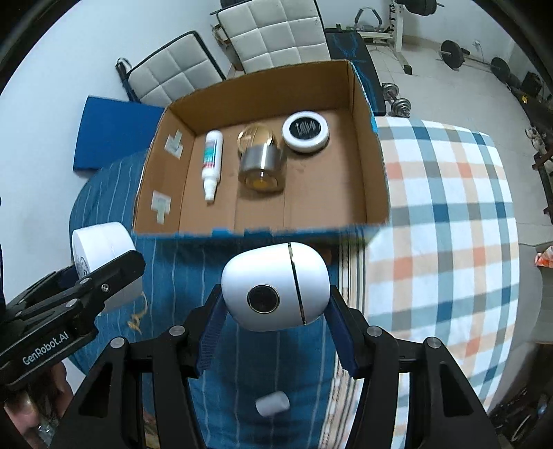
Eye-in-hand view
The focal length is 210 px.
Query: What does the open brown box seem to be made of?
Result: It seems to be made of cardboard.
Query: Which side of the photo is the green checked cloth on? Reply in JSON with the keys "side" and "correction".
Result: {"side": "right", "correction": "The checked cloth isn't green; it's blue, white and beige."}
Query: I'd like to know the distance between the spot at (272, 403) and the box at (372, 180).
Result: 344 millimetres
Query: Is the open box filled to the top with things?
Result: No, it's mostly empty.
